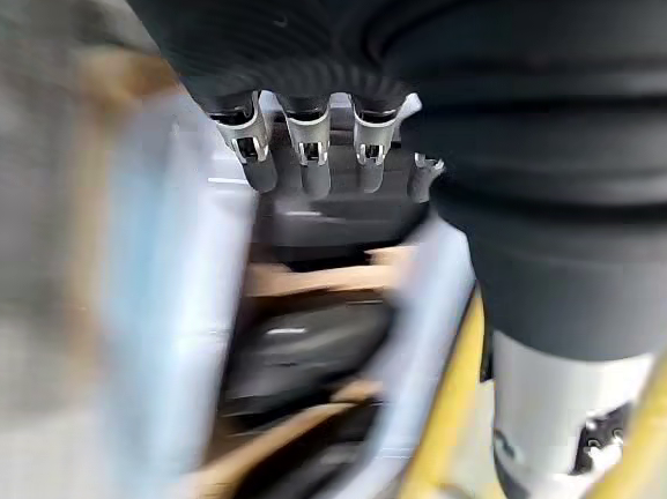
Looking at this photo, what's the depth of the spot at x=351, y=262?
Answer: Seen from the camera, the spot at x=351, y=262 lies at a depth of 16.2 in.
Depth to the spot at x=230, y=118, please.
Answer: The range from the camera to the spot at x=230, y=118 is 5.2 in.
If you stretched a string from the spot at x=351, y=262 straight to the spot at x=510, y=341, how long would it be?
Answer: A straight line from the spot at x=351, y=262 to the spot at x=510, y=341 would be 13.6 in long.
